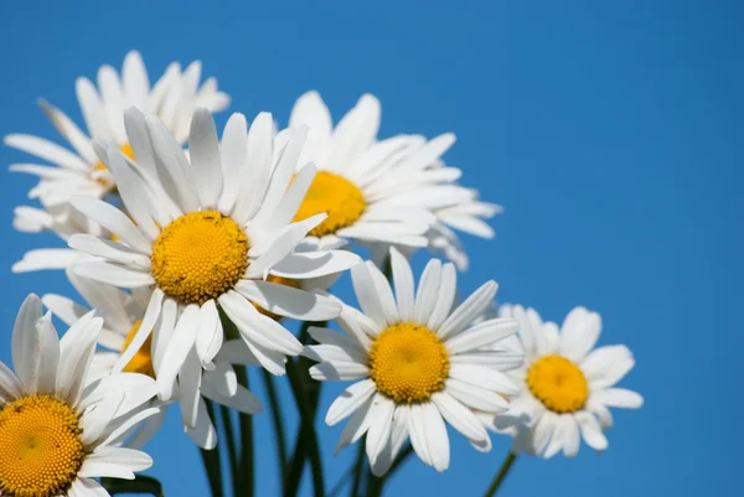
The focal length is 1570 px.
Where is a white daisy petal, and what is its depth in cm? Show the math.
Location: (289, 300)
Edges: (236, 286), (339, 312)
Apparent span = √((339 − 236)² + (312 − 286)²) = 106 px
Real span ≈ 2.1 cm
Depth = focal length × real span ÷ apparent span = 1570 × 2.1 ÷ 106 = 31.1 cm
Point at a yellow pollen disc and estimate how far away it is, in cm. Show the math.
Location: (200, 257)
Edges: (156, 281), (243, 232)
Apparent span = √((243 − 156)² + (281 − 232)²) = 100 px
Real span ≈ 2.0 cm
Depth = focal length × real span ÷ apparent span = 1570 × 2.0 ÷ 100 = 31.4 cm
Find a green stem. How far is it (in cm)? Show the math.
Location: (277, 423)
Edges: (267, 371), (285, 480)
Apparent span = √((285 − 267)² + (480 − 371)²) = 110 px
Real span ≈ 2.8 cm
Depth = focal length × real span ÷ apparent span = 1570 × 2.8 ÷ 110 = 40.0 cm
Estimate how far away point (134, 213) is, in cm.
32.0
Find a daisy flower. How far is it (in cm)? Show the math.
Location: (208, 246)
Edges: (196, 112), (228, 404)
Apparent span = √((228 − 196)² + (404 − 112)²) = 294 px
Real span ≈ 5.9 cm
Depth = focal length × real span ÷ apparent span = 1570 × 5.9 ÷ 294 = 31.5 cm
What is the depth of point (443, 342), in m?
0.348
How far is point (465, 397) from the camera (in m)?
0.338
